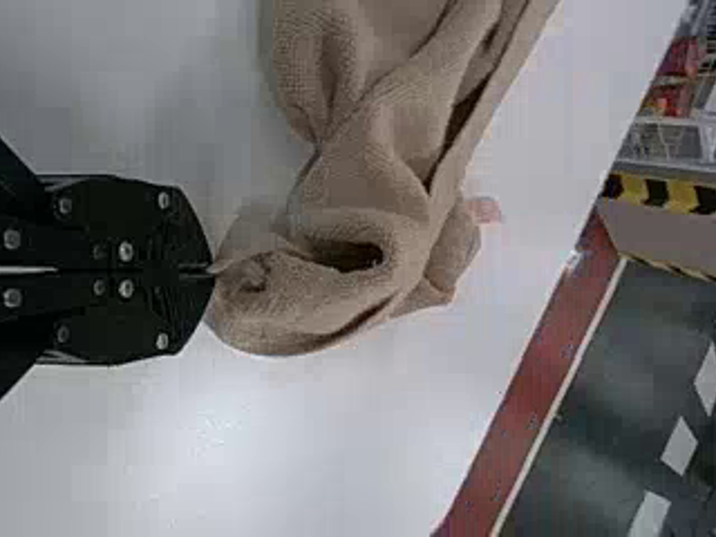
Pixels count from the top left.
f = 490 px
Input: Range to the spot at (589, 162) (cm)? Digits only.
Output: 46.7
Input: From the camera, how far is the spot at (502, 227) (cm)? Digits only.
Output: 39.7
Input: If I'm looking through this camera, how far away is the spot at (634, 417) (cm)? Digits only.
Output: 400.3
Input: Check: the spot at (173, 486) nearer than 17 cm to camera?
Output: nope
